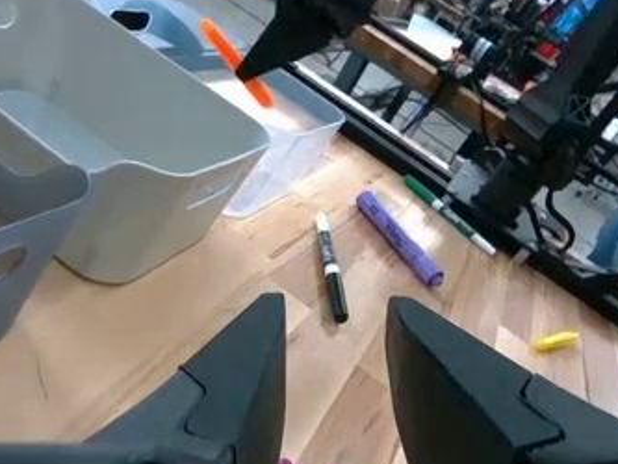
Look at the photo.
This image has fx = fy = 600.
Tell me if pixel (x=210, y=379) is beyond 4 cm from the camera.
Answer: Yes.
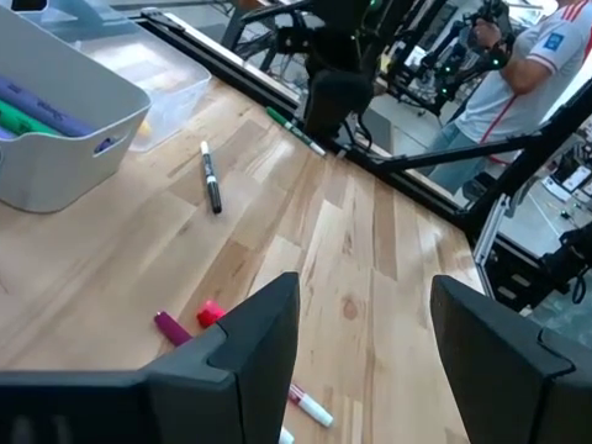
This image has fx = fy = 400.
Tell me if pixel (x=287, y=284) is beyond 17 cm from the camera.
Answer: No.
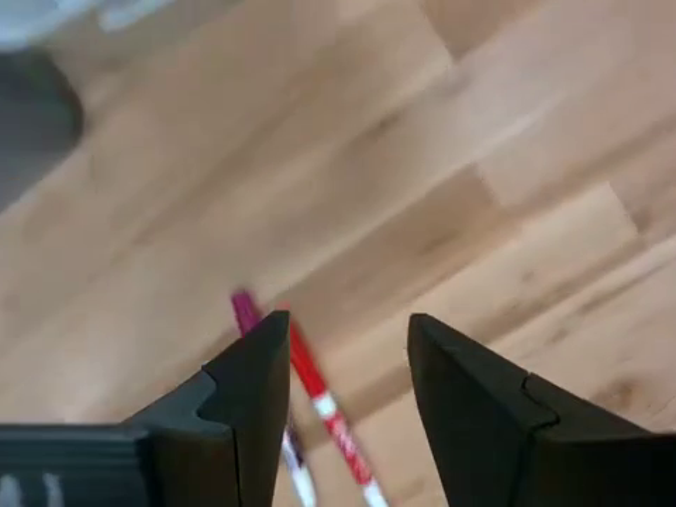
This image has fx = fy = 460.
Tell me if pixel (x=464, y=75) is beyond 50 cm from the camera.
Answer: No.
